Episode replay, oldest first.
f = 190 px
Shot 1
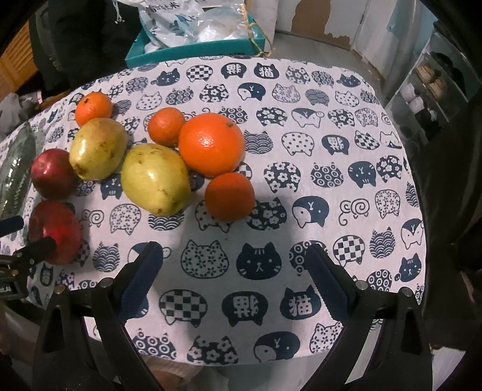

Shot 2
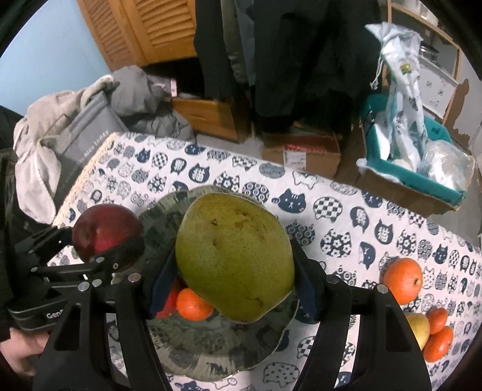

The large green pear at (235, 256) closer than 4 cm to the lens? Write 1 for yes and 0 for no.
0

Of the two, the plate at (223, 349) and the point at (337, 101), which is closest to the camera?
the plate at (223, 349)

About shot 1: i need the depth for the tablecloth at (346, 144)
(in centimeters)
20.1 cm

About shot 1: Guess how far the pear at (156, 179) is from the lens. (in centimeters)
13.5 cm

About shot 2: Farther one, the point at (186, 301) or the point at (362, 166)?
the point at (362, 166)

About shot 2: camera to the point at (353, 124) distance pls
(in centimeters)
43.5 cm

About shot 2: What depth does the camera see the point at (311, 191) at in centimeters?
24.3 cm

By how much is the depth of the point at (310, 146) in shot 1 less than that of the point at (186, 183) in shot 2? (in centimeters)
9.3 cm

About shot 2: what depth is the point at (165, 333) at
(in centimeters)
19.3 cm

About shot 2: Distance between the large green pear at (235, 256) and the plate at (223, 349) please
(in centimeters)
18.7 cm

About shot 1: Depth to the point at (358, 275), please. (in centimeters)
14.7 cm

